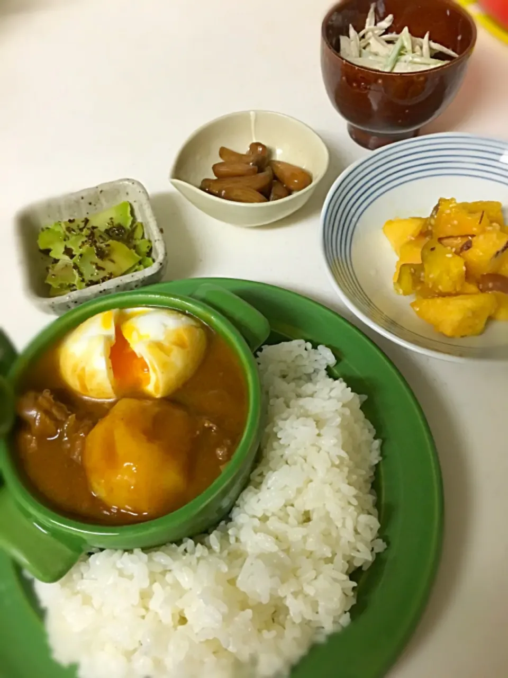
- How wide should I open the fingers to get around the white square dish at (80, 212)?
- about 8 centimetres
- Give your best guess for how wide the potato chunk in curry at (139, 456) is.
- about 5 centimetres
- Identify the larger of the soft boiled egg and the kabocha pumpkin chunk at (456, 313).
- the soft boiled egg
